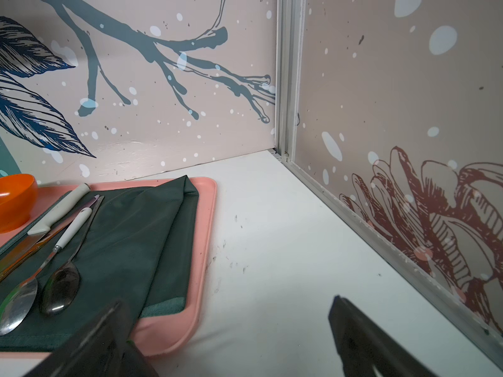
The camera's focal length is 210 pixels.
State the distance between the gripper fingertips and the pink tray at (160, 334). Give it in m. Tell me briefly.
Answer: Measured from the fingertips, the pink tray at (160, 334) is 0.143 metres away.
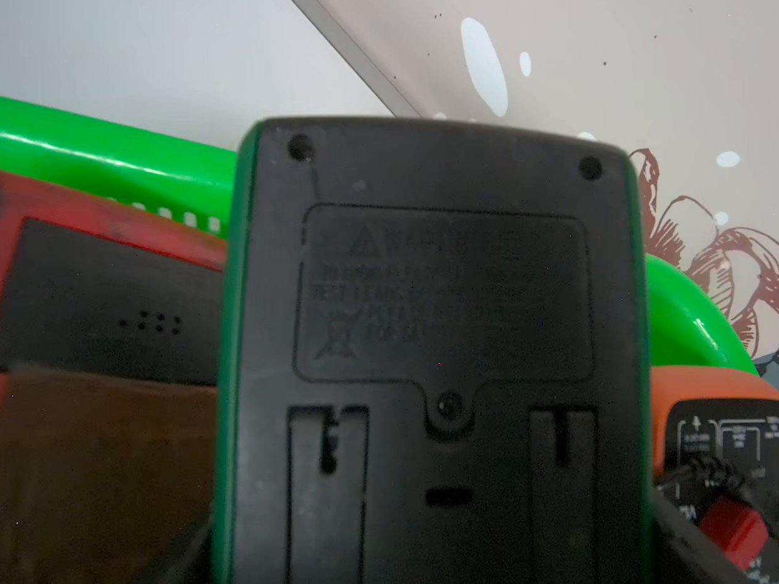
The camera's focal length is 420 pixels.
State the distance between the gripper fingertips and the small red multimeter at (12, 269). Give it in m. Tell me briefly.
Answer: Measured from the fingertips, the small red multimeter at (12, 269) is 0.109 metres away.
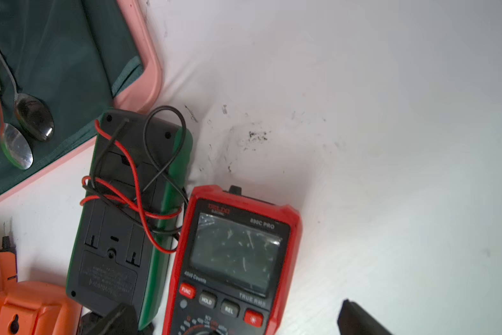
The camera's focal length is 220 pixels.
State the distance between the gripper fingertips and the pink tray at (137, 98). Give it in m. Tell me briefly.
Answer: Measured from the fingertips, the pink tray at (137, 98) is 0.209 metres away.
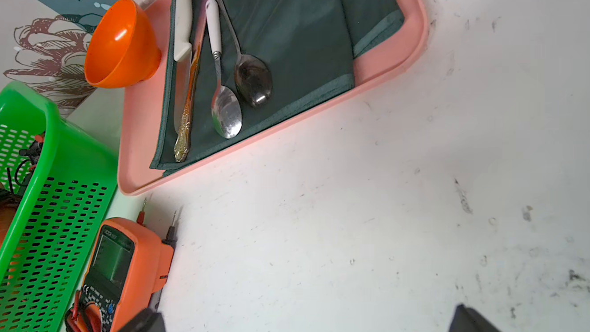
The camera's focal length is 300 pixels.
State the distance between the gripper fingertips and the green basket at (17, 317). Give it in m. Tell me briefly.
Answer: Measured from the fingertips, the green basket at (17, 317) is 0.413 metres away.
